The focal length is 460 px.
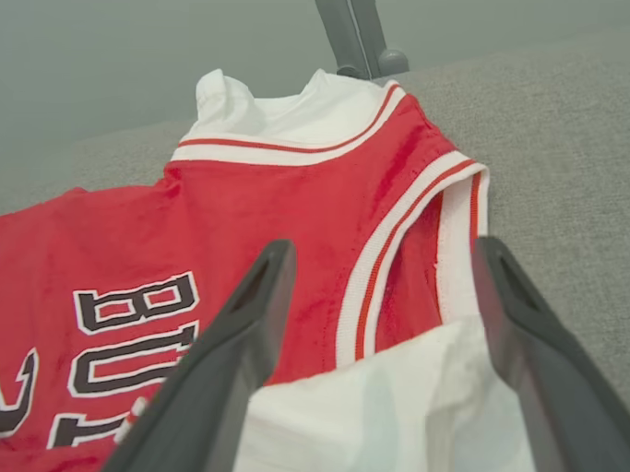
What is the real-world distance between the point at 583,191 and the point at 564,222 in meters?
0.02

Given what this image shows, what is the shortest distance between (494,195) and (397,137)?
0.177 feet

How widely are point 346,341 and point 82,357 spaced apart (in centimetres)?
12.5

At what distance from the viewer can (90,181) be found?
1.057 feet

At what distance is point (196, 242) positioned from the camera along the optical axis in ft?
0.78

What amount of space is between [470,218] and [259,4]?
46.2 cm

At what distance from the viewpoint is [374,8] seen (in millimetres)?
518

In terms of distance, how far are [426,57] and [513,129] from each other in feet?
1.26

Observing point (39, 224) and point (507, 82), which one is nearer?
point (507, 82)

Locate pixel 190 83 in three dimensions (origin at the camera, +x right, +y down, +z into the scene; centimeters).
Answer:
(-17.3, -21.4, 64.6)

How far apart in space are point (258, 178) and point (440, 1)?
0.39m

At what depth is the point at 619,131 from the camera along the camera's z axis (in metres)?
0.20

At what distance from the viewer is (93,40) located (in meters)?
0.61

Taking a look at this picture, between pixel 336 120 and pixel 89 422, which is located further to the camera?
pixel 336 120

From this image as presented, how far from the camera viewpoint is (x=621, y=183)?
0.18 metres

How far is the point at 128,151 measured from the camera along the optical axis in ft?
1.10

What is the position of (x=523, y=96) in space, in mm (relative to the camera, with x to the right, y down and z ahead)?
(113, -76, 233)

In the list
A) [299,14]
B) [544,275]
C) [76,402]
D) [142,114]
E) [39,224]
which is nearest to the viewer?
[544,275]

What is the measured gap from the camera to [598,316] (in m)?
0.15

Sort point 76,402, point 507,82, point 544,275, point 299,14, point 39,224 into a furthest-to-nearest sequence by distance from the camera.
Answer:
point 299,14
point 39,224
point 507,82
point 76,402
point 544,275

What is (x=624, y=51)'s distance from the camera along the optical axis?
0.23 meters

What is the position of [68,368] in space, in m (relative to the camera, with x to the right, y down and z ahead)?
(-0.109, 0.058, 0.214)
